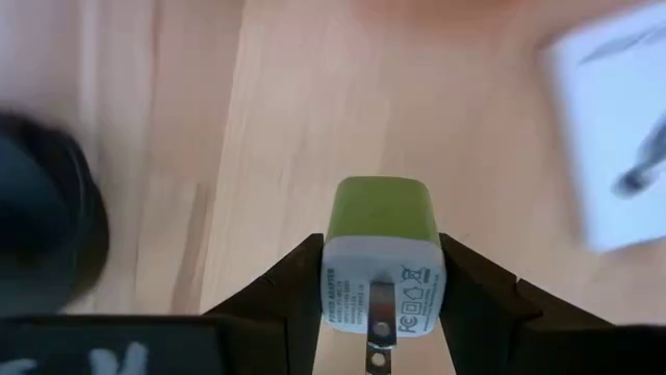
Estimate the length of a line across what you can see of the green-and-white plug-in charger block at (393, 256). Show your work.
Real span ≈ 2.9 cm
Edges: (324, 251), (442, 260)
Apparent span = sqrt((442 - 324)^2 + (260 - 251)^2) = 118 px
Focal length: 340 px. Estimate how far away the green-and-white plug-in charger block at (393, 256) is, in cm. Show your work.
Distance = focal length * real span / apparent span = 340 * 2.9 / 118 = 8.4 cm
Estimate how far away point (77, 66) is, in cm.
19.8
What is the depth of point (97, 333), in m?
0.036
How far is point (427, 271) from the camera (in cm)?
8.2
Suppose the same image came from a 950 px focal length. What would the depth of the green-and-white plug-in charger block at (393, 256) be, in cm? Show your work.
Distance = focal length * real span / apparent span = 950 * 2.9 / 118 = 23.3 cm
